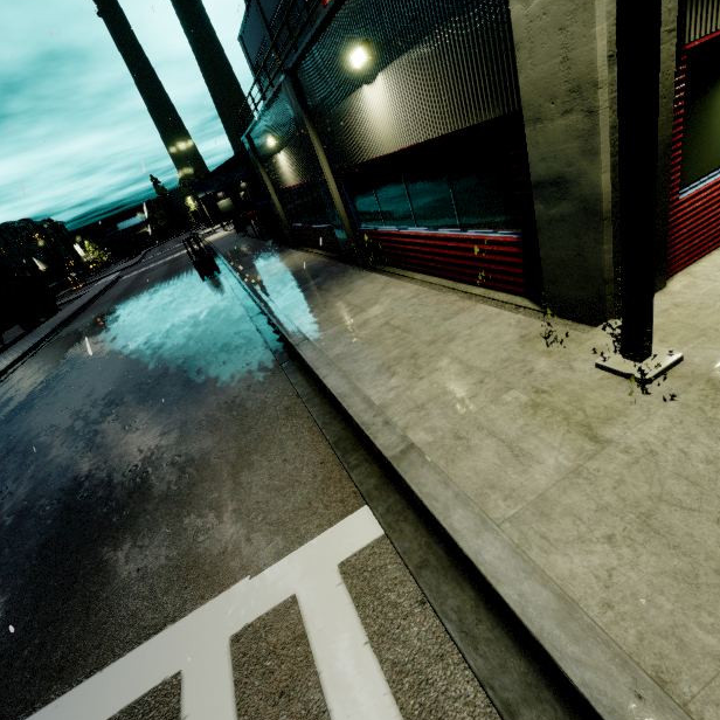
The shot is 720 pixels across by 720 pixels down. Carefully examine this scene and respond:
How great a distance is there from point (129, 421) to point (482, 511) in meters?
7.46

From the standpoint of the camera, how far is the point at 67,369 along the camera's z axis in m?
13.7

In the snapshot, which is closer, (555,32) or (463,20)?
(555,32)

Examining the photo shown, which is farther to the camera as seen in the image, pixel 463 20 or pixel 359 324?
pixel 359 324

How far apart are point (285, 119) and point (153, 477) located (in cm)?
1095

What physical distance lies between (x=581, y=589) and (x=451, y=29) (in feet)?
20.1

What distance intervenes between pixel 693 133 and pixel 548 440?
4.29 meters

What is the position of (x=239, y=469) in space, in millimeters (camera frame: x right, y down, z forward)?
(-1651, 1489, 5063)

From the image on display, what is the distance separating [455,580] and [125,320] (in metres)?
20.1

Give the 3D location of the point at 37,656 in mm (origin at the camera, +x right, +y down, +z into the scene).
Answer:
(-3178, 2922, 3634)

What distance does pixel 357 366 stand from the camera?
5.78m

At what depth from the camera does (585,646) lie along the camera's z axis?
212cm

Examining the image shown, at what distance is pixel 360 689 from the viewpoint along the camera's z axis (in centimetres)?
254

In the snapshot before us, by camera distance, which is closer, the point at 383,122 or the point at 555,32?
the point at 555,32

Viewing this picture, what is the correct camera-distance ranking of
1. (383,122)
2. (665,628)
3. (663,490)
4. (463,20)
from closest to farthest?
(665,628), (663,490), (463,20), (383,122)

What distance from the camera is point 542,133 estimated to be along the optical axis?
416cm

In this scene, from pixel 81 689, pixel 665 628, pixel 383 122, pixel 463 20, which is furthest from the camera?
pixel 383 122

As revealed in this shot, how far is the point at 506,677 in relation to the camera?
2290 millimetres

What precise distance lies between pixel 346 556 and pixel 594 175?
4.51 metres

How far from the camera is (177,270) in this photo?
29.9 meters

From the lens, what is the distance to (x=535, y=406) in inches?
150

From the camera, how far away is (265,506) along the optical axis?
429 cm

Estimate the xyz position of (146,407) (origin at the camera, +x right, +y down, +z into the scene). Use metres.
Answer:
(-4.63, 1.03, 8.03)
